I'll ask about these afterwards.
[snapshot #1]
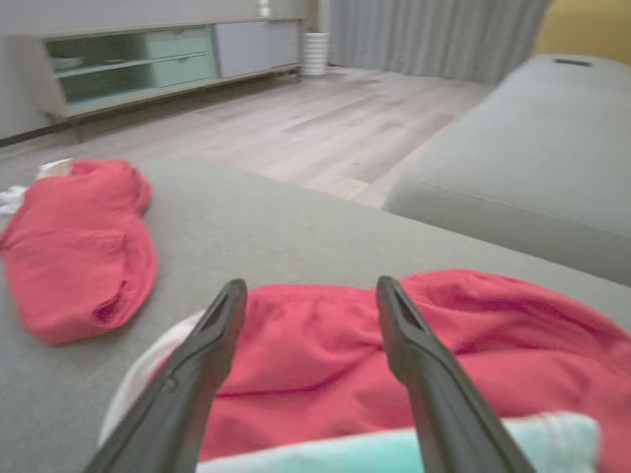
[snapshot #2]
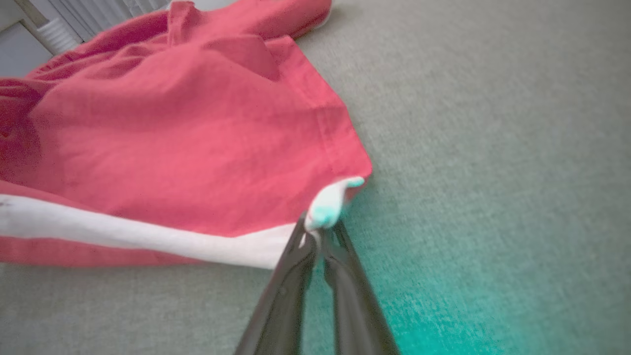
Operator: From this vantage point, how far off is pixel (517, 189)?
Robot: About 4.0 inches
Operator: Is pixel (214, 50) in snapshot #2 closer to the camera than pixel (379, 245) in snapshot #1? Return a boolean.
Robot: True
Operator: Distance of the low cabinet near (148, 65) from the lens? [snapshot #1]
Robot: About 74.7 inches
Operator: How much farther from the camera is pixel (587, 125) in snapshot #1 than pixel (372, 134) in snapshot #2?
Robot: 22.1 inches
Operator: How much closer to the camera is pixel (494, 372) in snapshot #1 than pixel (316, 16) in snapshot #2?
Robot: 1.8 inches
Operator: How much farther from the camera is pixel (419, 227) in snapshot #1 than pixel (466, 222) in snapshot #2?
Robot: 10.1 inches
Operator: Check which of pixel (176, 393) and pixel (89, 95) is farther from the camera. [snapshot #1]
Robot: Pixel (89, 95)
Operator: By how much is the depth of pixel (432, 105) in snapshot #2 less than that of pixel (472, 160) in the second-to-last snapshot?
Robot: 16.9 inches
